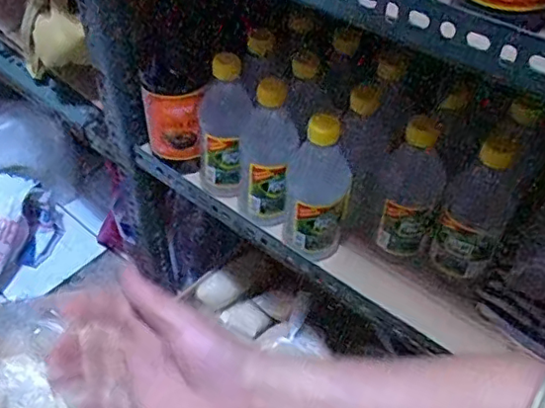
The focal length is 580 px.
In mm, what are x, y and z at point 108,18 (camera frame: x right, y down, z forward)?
(-172, -195, 597)

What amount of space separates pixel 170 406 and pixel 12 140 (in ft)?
2.79

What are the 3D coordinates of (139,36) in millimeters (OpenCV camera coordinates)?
(-139, -176, 597)

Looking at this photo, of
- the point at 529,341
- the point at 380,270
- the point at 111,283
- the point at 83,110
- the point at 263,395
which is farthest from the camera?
the point at 111,283

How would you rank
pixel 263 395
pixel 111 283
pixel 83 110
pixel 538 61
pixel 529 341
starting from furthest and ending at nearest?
1. pixel 111 283
2. pixel 83 110
3. pixel 529 341
4. pixel 263 395
5. pixel 538 61

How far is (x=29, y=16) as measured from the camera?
0.78 m

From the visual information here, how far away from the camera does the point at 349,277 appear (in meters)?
0.60

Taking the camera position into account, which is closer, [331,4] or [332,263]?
[331,4]

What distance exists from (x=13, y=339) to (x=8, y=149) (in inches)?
17.42

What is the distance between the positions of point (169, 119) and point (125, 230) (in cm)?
32.1

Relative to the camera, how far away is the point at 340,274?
23.66 inches

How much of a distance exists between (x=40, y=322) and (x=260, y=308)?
0.31 metres

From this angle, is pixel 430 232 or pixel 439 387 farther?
pixel 430 232

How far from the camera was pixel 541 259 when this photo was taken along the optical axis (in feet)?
1.69

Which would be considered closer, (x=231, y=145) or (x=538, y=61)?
(x=538, y=61)

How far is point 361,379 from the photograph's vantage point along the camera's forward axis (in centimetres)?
36.9

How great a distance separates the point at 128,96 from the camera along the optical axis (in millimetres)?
669

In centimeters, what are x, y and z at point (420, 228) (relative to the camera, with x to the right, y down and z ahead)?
(14.7, 2.5, 57.7)

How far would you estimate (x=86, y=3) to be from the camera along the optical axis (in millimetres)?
598

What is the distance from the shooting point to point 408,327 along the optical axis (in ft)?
1.84

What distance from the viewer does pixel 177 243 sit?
0.87 m

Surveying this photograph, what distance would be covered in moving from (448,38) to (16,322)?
0.67m

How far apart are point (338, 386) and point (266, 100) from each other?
11.83 inches
